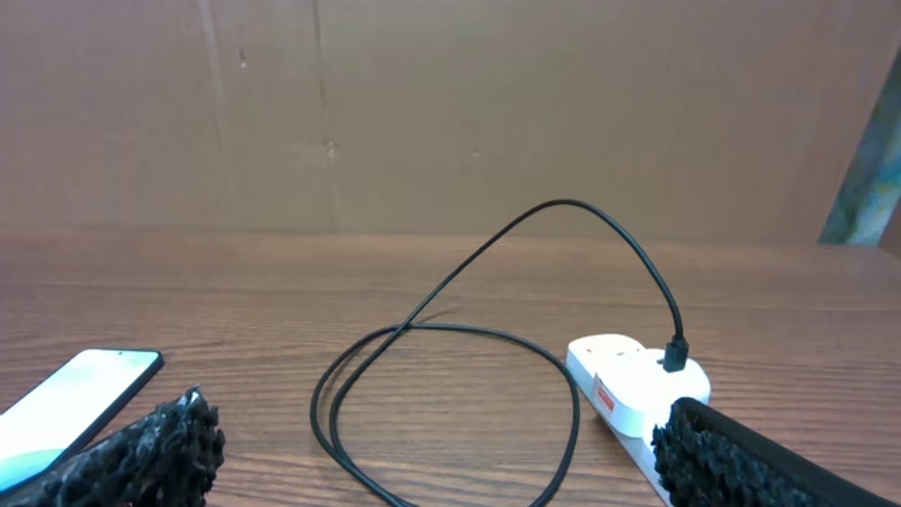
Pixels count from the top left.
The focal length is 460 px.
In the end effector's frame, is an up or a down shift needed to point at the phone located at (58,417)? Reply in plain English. For pointing at the phone located at (58,417), the required vertical shift in gripper coordinates is down.
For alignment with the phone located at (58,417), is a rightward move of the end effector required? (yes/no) no
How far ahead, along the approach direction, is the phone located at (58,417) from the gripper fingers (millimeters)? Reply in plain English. To be level with the phone located at (58,417), the gripper must still advance 170 millimeters.
